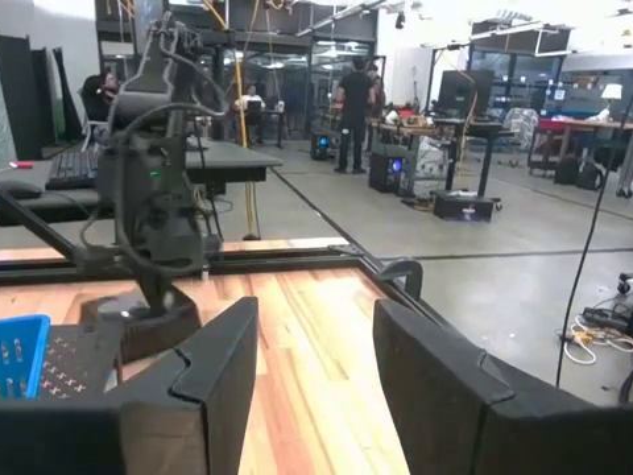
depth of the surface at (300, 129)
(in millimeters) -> 5527 mm
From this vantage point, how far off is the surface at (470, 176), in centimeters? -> 511.5 cm
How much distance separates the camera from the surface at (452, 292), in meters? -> 2.799 m
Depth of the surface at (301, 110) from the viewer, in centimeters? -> 546.1 cm
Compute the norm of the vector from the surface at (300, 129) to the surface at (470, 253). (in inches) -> 114.5 in
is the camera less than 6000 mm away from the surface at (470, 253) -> Yes
